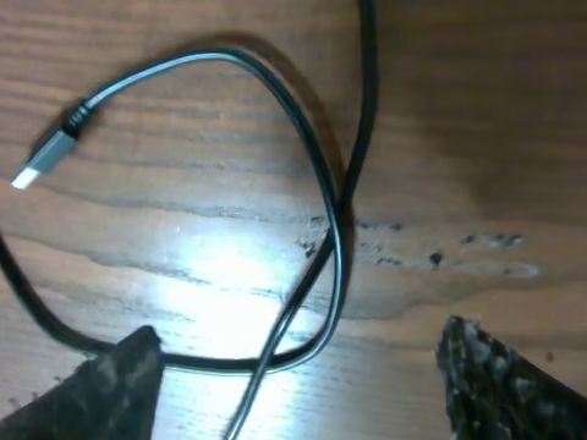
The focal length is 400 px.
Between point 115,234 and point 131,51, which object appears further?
point 115,234

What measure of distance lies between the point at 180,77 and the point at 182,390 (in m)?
0.130

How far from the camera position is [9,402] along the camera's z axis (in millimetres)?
192

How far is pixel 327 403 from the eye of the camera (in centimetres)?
16.4

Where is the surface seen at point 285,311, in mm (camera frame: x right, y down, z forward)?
(-3, 35, 154)

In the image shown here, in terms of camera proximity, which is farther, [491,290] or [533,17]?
[491,290]

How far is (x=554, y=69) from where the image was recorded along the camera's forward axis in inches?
4.67

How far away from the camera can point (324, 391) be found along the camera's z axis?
163 mm

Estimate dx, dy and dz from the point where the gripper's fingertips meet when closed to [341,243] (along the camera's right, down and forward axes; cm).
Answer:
(1.8, -2.6, 4.7)

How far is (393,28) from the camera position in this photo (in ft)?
0.399

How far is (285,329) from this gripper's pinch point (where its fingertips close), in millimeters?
62

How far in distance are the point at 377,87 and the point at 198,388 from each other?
0.141 metres

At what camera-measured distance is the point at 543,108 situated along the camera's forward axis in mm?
122

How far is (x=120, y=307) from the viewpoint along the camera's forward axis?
0.166 metres

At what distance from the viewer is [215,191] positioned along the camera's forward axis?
0.145 m

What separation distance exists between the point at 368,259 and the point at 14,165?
0.142 m

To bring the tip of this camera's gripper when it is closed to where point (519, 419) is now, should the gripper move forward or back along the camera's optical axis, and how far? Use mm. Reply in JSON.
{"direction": "back", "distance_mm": 27}

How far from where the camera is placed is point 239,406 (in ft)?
0.561

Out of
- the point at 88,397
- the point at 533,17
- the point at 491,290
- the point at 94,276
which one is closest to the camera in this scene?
the point at 88,397

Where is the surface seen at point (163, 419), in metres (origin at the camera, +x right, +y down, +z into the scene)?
(-0.059, 0.091, 0.180)

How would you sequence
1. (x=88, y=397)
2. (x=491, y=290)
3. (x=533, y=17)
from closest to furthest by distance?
(x=88, y=397), (x=533, y=17), (x=491, y=290)

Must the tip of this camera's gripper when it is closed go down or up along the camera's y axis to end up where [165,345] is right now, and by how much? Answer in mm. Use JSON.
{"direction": "down", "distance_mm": 19}

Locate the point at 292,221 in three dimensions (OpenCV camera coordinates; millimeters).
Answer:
(0, 1, 144)

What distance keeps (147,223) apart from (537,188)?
138 millimetres

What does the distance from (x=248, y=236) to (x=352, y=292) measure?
0.044m
